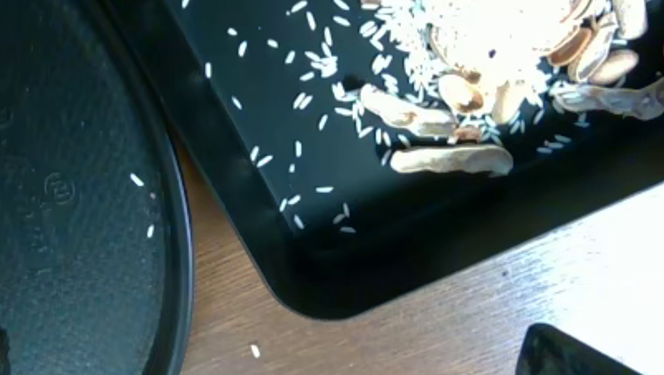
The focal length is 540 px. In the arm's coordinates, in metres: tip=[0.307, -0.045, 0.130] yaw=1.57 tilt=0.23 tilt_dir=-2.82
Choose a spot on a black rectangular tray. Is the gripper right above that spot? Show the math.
Black rectangular tray: at (231, 104)
Where the gripper would land: (286, 168)
Gap right in the picture ~ -0.023 m
Gap up in the picture ~ 0.027 m
Picture right, in the arm's axes = (cos(yaw), sin(yaw)) = (cos(1.57), sin(1.57)) = (0.001, 1.000)
Picture up, in the arm's axes = (-sin(yaw), cos(yaw)) = (-1.000, 0.001)
Move = gap right * picture right + gap up * picture up = -0.023 * (0.001, 1.000) + 0.027 * (-1.000, 0.001) = (-0.027, -0.023) m
New position = tip + move = (0.307, -0.045) + (-0.027, -0.023) = (0.280, -0.068) m
Length of the move = sqrt((-0.027)**2 + (-0.023)**2) = 0.035 m
Lined up (within 0.02 m)? 0.035 >= 0.02, so no
